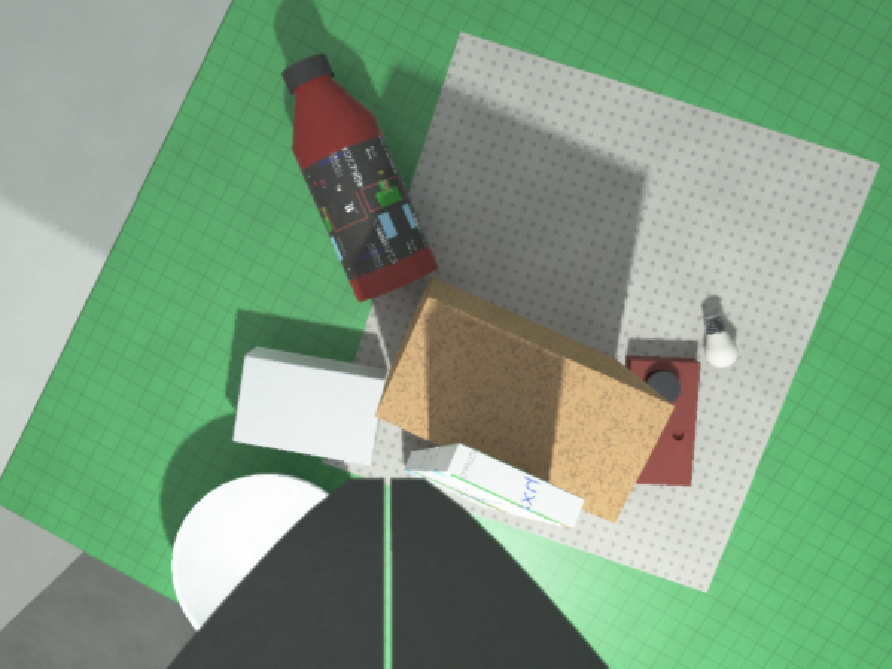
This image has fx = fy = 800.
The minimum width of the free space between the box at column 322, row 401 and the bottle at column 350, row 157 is 2 in.
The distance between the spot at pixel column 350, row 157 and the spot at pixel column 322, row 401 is 6 in.
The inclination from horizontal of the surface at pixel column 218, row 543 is 46°.
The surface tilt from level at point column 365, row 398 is 0°.
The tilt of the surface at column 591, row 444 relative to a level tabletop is 0°.
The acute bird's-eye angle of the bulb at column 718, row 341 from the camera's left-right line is 74°.
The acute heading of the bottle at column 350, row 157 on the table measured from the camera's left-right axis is 67°.
